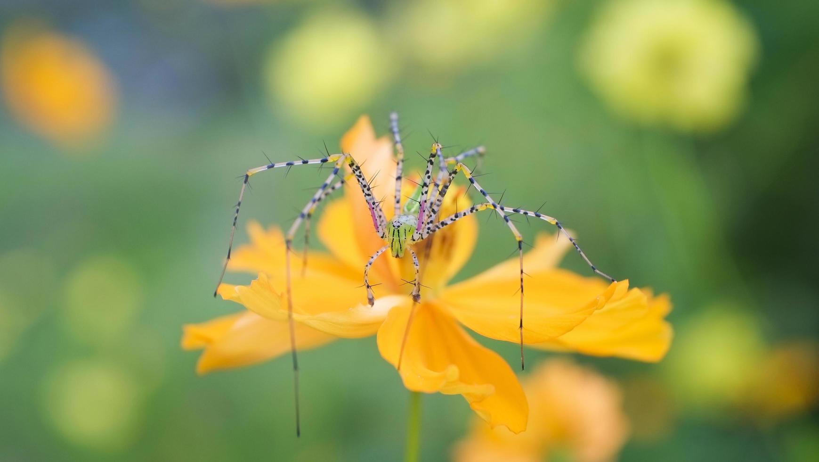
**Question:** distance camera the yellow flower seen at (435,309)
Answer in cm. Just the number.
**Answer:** 11.9

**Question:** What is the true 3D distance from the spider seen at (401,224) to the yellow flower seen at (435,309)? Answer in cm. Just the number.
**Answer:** 1.1

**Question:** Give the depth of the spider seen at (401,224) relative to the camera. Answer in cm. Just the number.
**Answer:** 12.1

